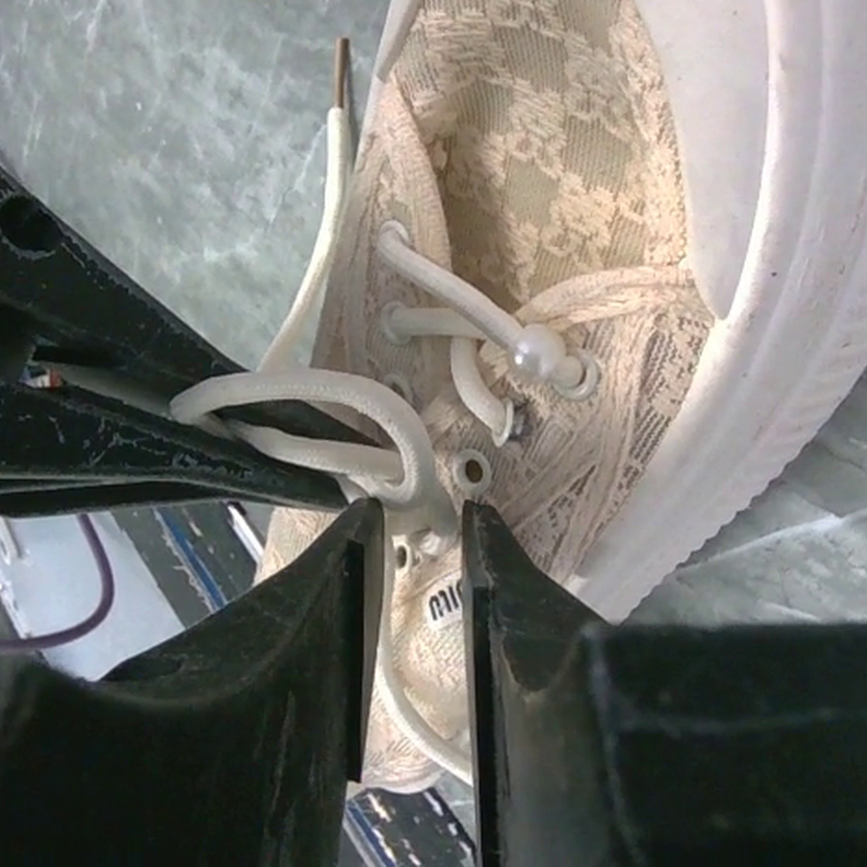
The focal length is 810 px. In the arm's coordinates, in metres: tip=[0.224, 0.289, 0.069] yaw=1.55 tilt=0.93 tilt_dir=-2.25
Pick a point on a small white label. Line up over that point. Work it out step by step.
Small white label: pixel (442, 598)
Where the gripper would land: (423, 518)
Gap right in the image ≈ -0.001 m
Gap up in the image ≈ -0.019 m
Image right, in the arm's axes = (cos(yaw), sin(yaw)) = (cos(1.55), sin(1.55)) = (0.021, 1.000)
Image up, in the arm's axes = (-sin(yaw), cos(yaw)) = (-1.000, 0.021)
Move = gap right × image right + gap up × image up = -0.001 × (0.021, 1.000) + (-0.019) × (-1.000, 0.021) = (0.019, -0.001) m
Target = tip + move = (0.224, 0.289) + (0.019, -0.001) = (0.243, 0.288) m
Distance to move = √(0.019² + (-0.001)²) = 0.019 m
Already lined up (within 0.02 m)? 0.019 < 0.02, so yes
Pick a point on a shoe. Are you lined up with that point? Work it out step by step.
Shoe: pixel (507, 281)
Where the gripper would land: (423, 518)
Gap right in the image ≈ -0.006 m, ignoring height (the point only appears right of the landing spot because of the viewpoint)
Gap up in the image ≈ 0.040 m
Image right, in the arm's axes = (cos(yaw), sin(yaw)) = (cos(1.55), sin(1.55)) = (0.021, 1.000)
Image up, in the arm's axes = (-sin(yaw), cos(yaw)) = (-1.000, 0.021)
Move = gap right × image right + gap up × image up = -0.006 × (0.021, 1.000) + 0.040 × (-1.000, 0.021) = (-0.040, -0.005) m
Target = tip + move = (0.224, 0.289) + (-0.040, -0.005) = (0.184, 0.284) m
Distance to move = √((-0.040)² + (-0.005)²) = 0.040 m
Lined up (within 0.02 m)? 0.040 ≥ 0.02, so no
